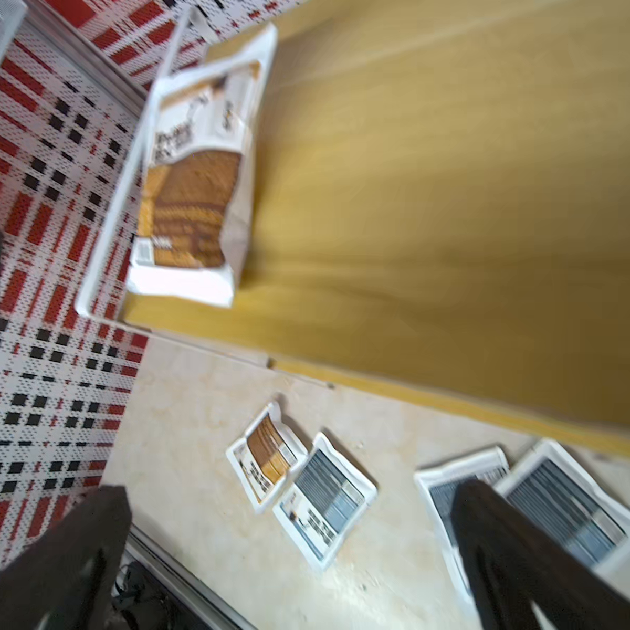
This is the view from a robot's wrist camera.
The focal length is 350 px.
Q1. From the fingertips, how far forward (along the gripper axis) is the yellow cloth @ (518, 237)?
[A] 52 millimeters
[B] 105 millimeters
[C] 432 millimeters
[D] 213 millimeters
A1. [A]

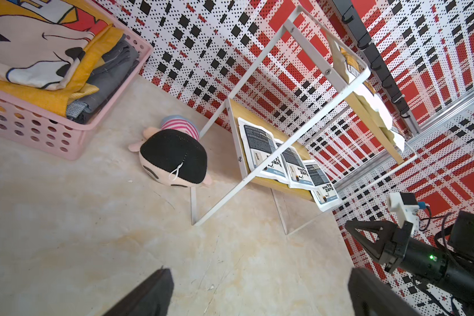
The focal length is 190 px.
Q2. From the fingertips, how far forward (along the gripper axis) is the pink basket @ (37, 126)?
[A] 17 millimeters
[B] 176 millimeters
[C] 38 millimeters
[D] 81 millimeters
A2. [B]

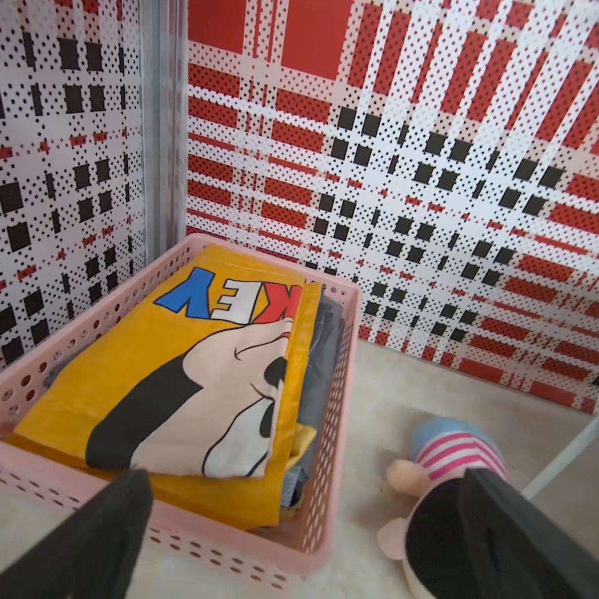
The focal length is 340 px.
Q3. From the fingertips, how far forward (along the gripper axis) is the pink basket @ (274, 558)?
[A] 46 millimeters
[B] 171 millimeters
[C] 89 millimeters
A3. [A]

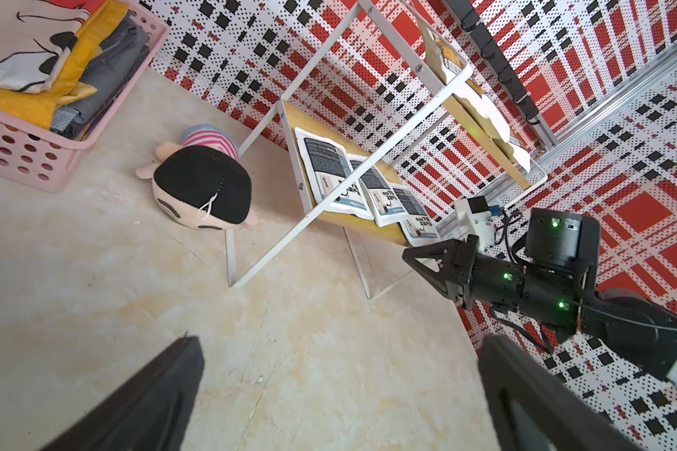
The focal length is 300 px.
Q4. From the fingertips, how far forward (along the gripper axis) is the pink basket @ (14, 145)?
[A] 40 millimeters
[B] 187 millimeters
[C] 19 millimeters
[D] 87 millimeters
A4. [B]

